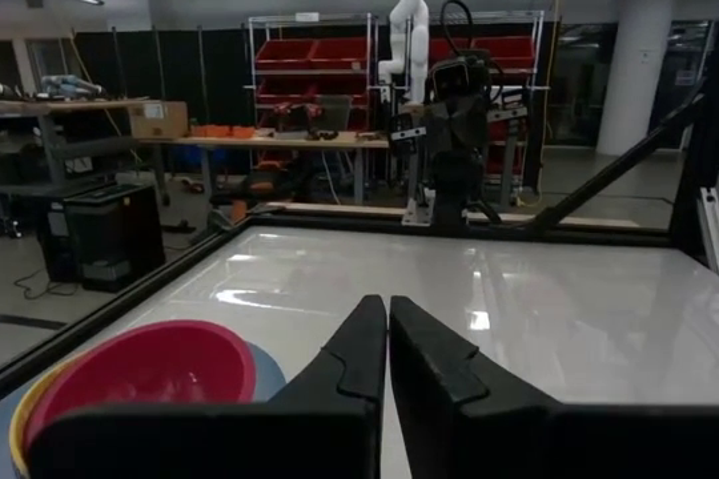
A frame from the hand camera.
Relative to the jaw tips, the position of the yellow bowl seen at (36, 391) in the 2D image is lower.
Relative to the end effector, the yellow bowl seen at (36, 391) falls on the left.
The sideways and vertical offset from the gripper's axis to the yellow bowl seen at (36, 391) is 18.9 centimeters left and 10.4 centimeters down.
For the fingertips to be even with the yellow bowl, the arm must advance 9.9 centimeters.
